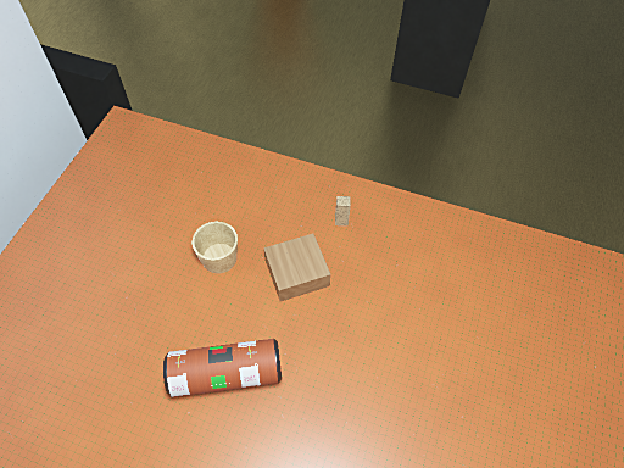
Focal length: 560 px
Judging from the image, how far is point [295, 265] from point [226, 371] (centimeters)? 16.7 cm.
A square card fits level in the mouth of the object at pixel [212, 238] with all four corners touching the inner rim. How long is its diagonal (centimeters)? 5.4 cm.
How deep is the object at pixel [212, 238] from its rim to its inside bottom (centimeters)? 4.5 cm.
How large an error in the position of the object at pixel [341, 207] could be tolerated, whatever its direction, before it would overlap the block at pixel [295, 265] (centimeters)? 4.7 cm.
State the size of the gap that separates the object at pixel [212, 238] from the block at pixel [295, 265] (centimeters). 3.5 cm.
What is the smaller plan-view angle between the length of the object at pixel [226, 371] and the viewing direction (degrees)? 81 degrees.
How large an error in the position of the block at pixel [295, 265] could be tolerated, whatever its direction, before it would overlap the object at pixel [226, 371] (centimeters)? 6.4 cm.
